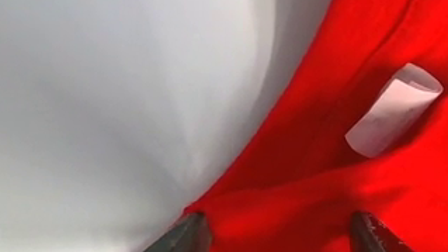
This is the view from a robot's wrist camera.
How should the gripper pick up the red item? Pinch a fold gently and lift slowly.
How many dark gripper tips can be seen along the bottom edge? Two.
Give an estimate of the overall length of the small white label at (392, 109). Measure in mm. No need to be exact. approx. 27 millimeters
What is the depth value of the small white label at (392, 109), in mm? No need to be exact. approx. 134 millimeters
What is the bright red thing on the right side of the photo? It is a piece of soft red fabric, possibly a garment.
